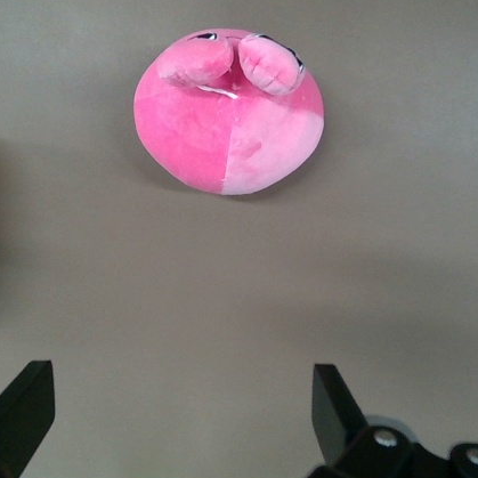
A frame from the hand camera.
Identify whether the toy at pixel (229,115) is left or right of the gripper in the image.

right

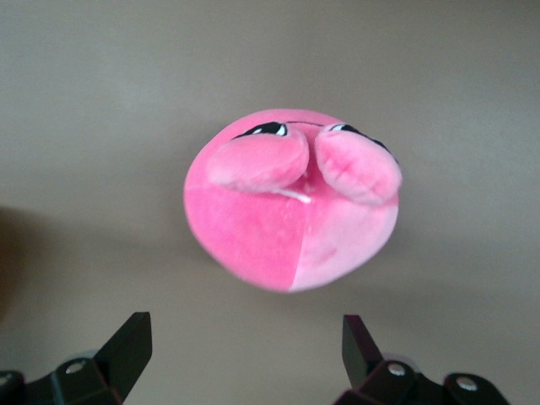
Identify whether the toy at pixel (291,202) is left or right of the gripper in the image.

right

